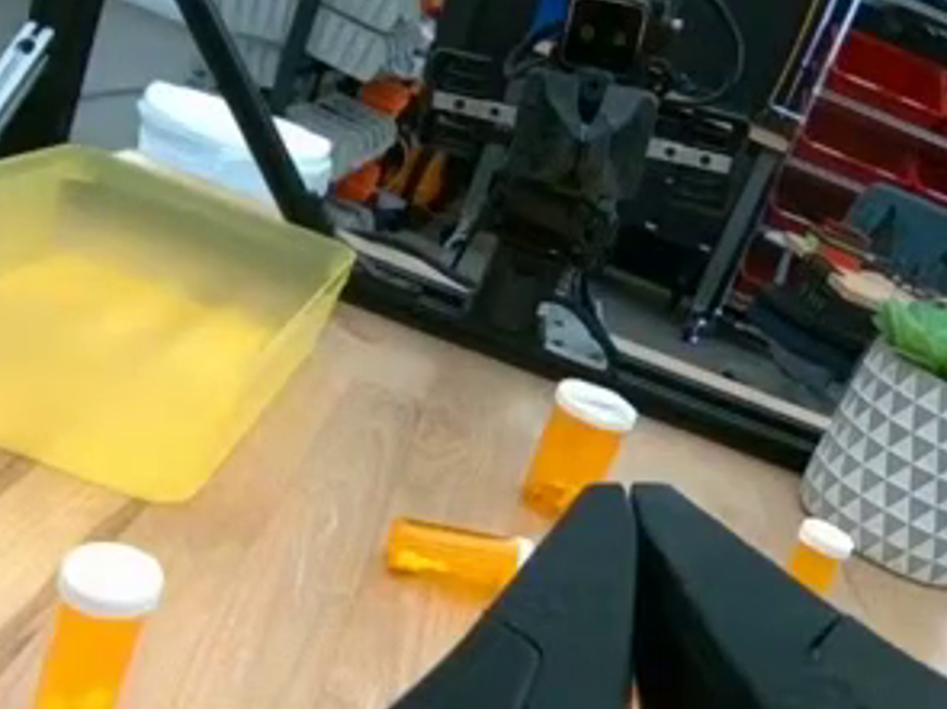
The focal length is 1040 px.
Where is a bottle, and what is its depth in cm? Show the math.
Location: (113, 579)
Edge pixels: (54, 633), (133, 648)
Apparent span = √((133 − 54)² + (648 − 633)²) = 80 px
Actual span ≈ 2.1 cm
Distance = focal length × actual span ÷ apparent span = 1040 × 2.1 ÷ 80 = 27.3 cm
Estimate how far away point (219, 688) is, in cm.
34.5
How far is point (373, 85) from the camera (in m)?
2.778
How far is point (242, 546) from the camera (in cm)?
42.3
